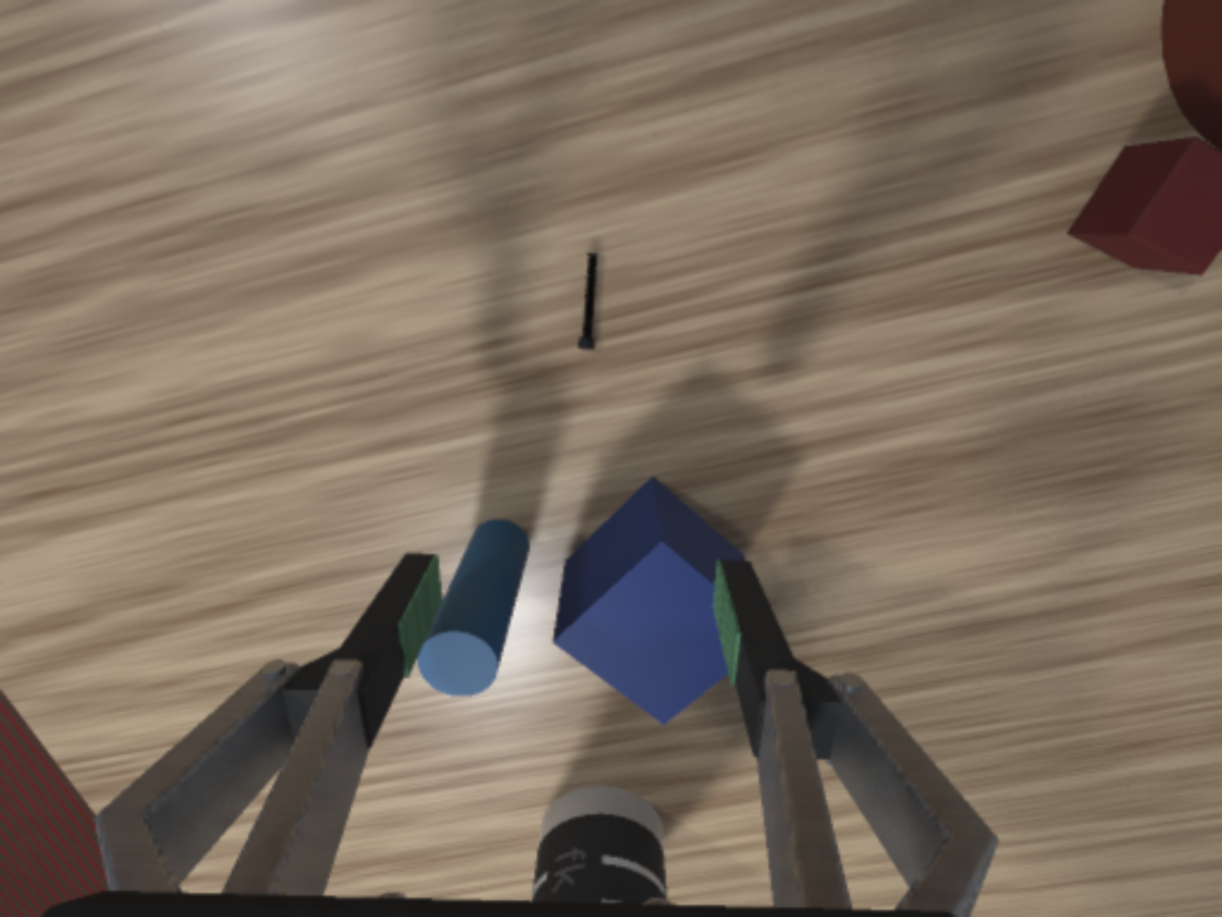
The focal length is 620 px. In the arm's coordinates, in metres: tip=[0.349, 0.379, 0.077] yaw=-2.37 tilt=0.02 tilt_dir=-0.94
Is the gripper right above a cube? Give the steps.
Cube: at (647, 602)
Where the gripper would land: (587, 494)
Offset right in the picture ≈ 0.023 m
Offset up in the picture ≈ -0.014 m
Picture right, in the arm's axes = (cos(yaw), sin(yaw)) = (cos(-2.37), sin(-2.37)) = (-0.717, -0.697)
Picture up, in the arm's axes = (-sin(yaw), cos(yaw)) = (0.697, -0.717)
Move = offset right × picture right + offset up × picture up = 0.023 × (-0.717, -0.697) + (-0.014) × (0.697, -0.717) = (-0.026, -0.006) m
Target = tip + move = (0.349, 0.379) + (-0.026, -0.006) = (0.323, 0.373) m
Distance to move = √((-0.026)² + (-0.006)²) = 0.027 m
Lined up (within 0.02 m)? 0.027 ≥ 0.02, so no
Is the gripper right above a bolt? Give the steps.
Bolt: at (588, 311)
Where the gripper would land: (587, 494)
Offset right in the picture ≈ 0.000 m
Offset up in the picture ≈ 0.072 m
Picture right, in the arm's axes = (cos(yaw), sin(yaw)) = (cos(-2.37), sin(-2.37)) = (-0.717, -0.697)
Picture up, in the arm's axes = (-sin(yaw), cos(yaw)) = (0.697, -0.717)
Move = offset right × picture right + offset up × picture up = 0.000 × (-0.717, -0.697) + 0.072 × (0.697, -0.717) = (0.050, -0.052) m
Target = tip + move = (0.349, 0.379) + (0.050, -0.052) = (0.399, 0.327) m
Distance to move = √(0.050² + (-0.052)²) = 0.072 m
Lined up (within 0.02 m)? 0.072 ≥ 0.02, so no
